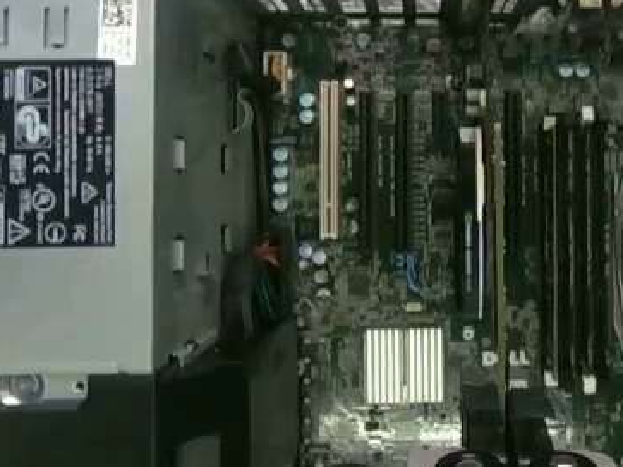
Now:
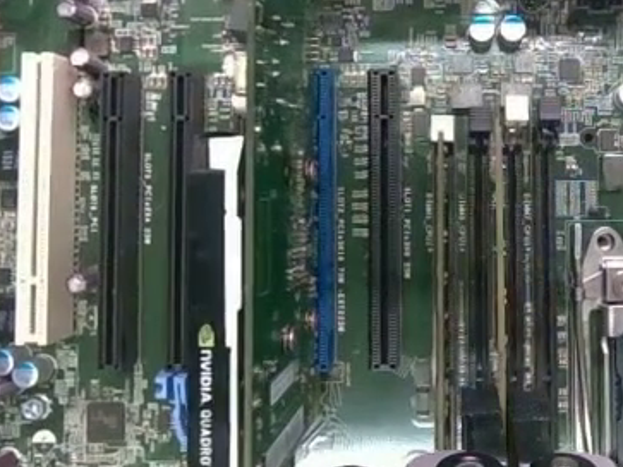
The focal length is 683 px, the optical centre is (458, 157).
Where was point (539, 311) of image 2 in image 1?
[595, 223]
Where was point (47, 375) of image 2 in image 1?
[327, 258]
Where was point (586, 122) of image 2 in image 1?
[619, 120]
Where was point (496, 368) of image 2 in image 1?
[572, 252]
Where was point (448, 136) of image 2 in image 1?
[552, 128]
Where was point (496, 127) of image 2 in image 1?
[576, 124]
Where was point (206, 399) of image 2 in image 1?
[468, 245]
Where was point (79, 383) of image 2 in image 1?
[342, 264]
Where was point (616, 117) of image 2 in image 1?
out of view
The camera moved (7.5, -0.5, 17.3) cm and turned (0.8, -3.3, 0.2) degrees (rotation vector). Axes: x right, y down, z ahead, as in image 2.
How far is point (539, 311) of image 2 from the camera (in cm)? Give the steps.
Same point in image 1: (595, 223)
Lens distortion: small
Corrected for the turn = (595, 223) rotated by (-0.8, 3.3, -0.2) degrees = (637, 233)
Parallax in x = 637 - 539 = 98 px
Pixels from centre = 637 - 458 = 179 px
Depth = (focal length × move right - pixels from centre × move ahead) / parallax = (683 × 7.5 - 179 × 17.3) / 98 = (5122.5 - 3096.7) / 98 = 2025.8 / 98 = 20.7 cm
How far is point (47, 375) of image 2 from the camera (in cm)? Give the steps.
Same point in image 1: (327, 258)
Lens distortion: too large to triangulate
Depth ≈ 20.6 cm
